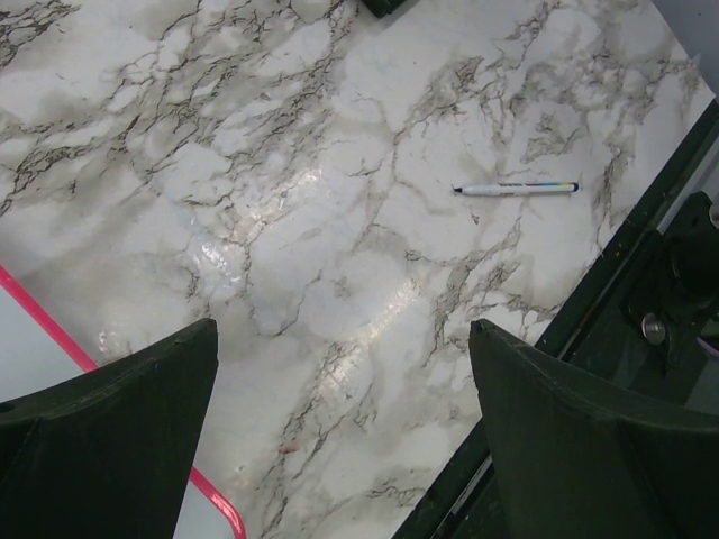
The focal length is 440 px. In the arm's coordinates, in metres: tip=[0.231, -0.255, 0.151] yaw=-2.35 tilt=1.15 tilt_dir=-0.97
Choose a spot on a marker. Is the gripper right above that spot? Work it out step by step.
Marker: pixel (495, 190)
Spot straight below the gripper: (266, 353)
Offset right in the picture ≈ 0.183 m
Offset up in the picture ≈ 0.139 m
Picture right, in the arm's axes = (cos(yaw), sin(yaw)) = (cos(-2.35), sin(-2.35)) = (-0.703, -0.711)
Picture up, in the arm's axes = (-sin(yaw), cos(yaw)) = (0.711, -0.703)
Move = offset right * picture right + offset up * picture up = 0.183 * (-0.703, -0.711) + 0.139 * (0.711, -0.703) = (-0.030, -0.228) m
Target = tip + move = (0.231, -0.255) + (-0.030, -0.228) = (0.201, -0.483) m
Length of the move = sqrt((-0.030)^2 + (-0.228)^2) = 0.230 m
Lined up (within 0.02 m)? 0.230 >= 0.02, so no
